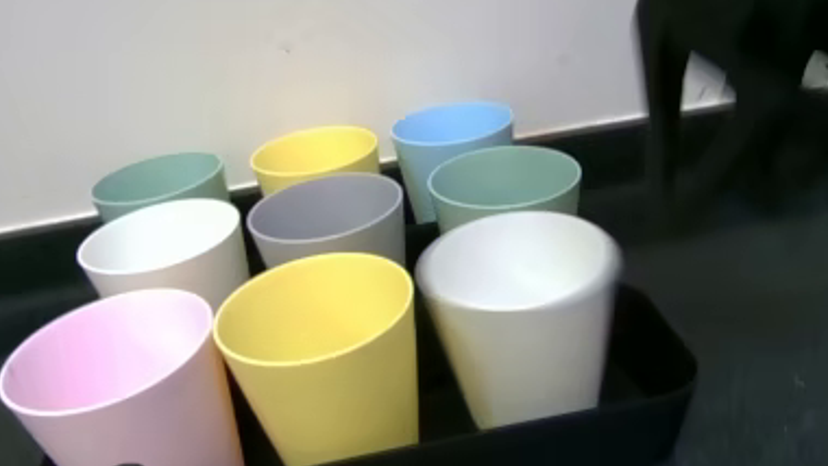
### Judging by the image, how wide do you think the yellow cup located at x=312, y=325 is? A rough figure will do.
I'd estimate 68 mm.

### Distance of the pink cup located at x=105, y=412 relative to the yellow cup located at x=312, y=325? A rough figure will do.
Around 99 mm, point to point.

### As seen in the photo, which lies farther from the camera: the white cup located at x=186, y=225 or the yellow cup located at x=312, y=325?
The white cup lies farther out.

